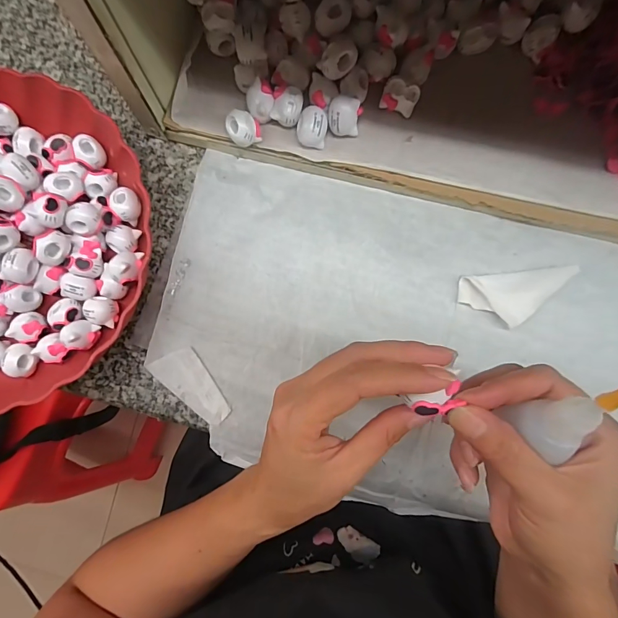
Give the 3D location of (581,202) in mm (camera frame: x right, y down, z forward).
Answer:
(188, -72, 289)

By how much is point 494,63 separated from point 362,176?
4.94 inches

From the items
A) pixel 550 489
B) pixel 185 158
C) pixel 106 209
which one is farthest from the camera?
pixel 185 158

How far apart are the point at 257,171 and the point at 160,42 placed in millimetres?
102

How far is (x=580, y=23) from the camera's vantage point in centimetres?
28.8

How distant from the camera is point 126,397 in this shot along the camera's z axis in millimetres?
283

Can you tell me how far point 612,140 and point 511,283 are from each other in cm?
11.7

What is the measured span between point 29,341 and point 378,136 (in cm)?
30.6

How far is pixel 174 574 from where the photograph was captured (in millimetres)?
224

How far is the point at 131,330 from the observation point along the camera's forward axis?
29.1cm

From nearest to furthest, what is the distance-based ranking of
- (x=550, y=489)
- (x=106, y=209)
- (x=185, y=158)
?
1. (x=550, y=489)
2. (x=106, y=209)
3. (x=185, y=158)

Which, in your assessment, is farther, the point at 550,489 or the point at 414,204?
the point at 414,204

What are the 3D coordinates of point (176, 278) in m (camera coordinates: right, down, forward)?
(-0.103, -0.022, 0.291)

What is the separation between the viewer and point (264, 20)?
11.40 inches

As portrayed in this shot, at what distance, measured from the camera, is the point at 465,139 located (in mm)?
299

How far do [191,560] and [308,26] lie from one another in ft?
1.199

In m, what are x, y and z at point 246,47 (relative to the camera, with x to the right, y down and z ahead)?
(-0.044, -0.177, 0.275)

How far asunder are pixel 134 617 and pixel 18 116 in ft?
1.255

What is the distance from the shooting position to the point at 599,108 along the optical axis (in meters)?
0.293

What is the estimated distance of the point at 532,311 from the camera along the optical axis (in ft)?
0.939

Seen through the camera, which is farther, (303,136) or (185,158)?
(185,158)

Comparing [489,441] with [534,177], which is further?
[534,177]

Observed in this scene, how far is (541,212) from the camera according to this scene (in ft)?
0.942
